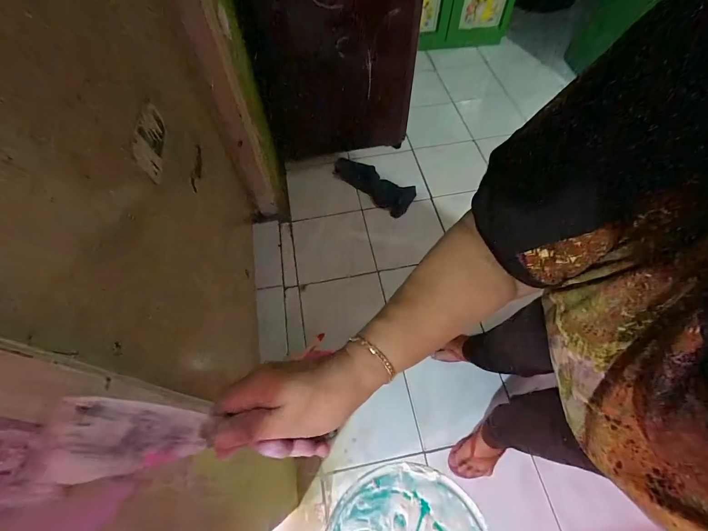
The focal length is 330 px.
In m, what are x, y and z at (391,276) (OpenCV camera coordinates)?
(0.135, 0.039, 1.205)

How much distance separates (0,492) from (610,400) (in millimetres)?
392

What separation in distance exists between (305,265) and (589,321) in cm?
112.5

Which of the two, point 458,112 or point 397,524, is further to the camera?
point 458,112

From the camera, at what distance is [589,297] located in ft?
0.843

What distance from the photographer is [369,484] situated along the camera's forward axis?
0.317 metres

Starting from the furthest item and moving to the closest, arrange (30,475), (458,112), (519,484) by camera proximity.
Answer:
(458,112) → (519,484) → (30,475)

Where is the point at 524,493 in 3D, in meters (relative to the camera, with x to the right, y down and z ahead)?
(0.443, 0.592, 0.858)

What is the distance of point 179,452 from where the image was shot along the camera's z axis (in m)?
0.233

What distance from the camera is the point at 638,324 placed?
23.2cm

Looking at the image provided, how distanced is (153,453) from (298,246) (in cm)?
112.0

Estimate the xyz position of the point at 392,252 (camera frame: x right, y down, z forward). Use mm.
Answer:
(160, -56, 1380)

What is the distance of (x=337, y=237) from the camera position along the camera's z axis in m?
1.329

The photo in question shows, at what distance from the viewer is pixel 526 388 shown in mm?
967

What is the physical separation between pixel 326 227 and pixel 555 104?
1086 mm

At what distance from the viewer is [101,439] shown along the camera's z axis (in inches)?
8.20

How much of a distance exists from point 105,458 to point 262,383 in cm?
10.2

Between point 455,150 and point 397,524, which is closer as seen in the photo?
point 397,524

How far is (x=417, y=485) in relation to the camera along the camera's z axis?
1.046 feet

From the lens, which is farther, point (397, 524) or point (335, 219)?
point (335, 219)

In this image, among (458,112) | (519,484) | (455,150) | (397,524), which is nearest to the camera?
(397,524)

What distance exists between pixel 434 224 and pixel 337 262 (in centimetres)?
44.1

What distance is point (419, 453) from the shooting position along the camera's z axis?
36.25 inches
